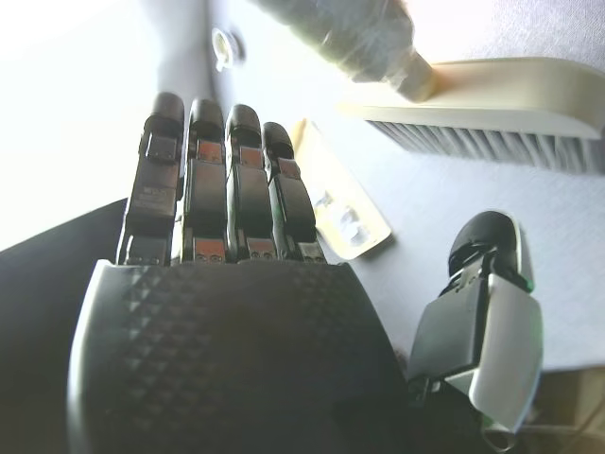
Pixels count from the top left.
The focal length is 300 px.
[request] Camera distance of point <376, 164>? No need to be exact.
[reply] That's 13 in.
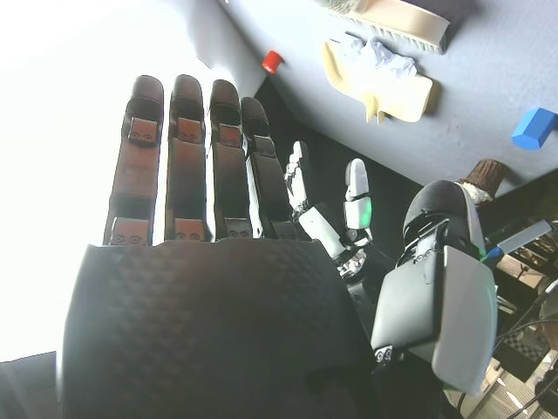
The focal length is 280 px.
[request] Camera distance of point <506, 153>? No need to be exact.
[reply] That's 16 in.
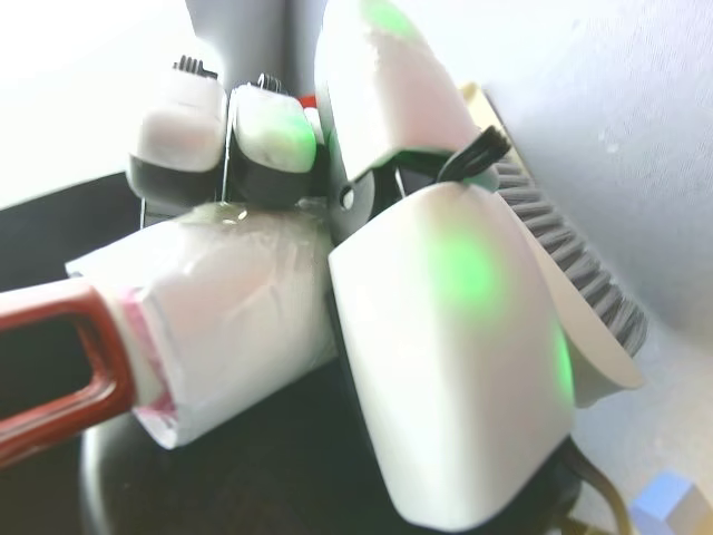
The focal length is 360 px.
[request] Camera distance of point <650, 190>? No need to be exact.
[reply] That's 6 in.
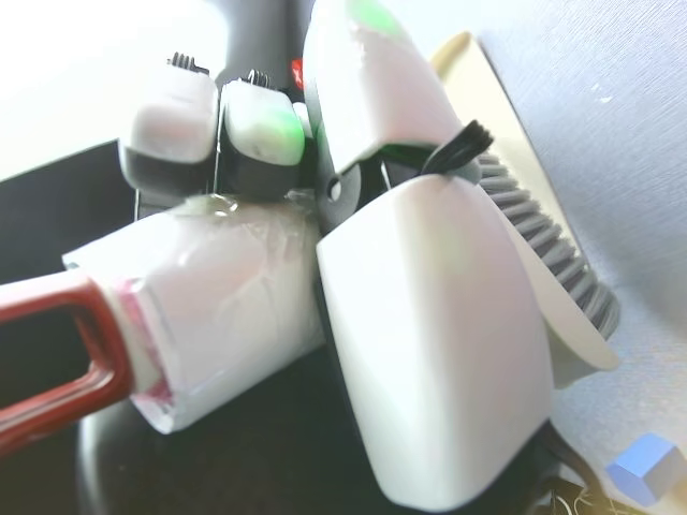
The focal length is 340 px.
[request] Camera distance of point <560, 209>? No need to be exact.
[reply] That's 8 in.
